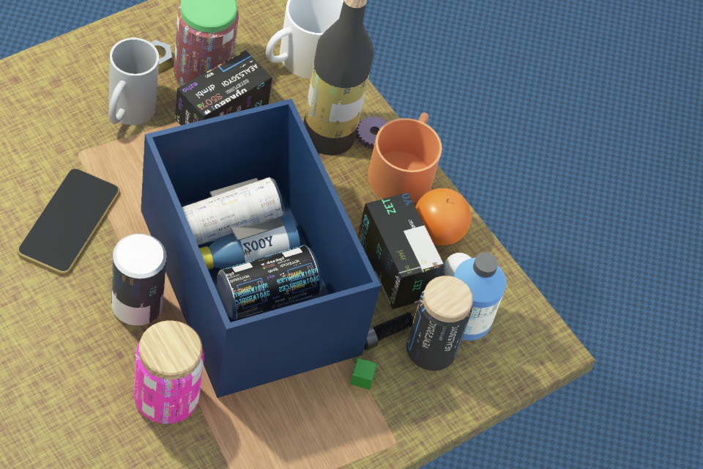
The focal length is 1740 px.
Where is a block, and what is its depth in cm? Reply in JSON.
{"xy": [363, 374], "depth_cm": 220.8}
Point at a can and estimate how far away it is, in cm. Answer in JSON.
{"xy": [138, 279], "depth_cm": 213.9}
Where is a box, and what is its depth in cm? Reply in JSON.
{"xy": [399, 248], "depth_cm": 226.0}
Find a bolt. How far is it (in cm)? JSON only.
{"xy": [387, 329], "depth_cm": 225.4}
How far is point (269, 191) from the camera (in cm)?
224.6
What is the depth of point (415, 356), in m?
2.238
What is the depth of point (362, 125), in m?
2.450
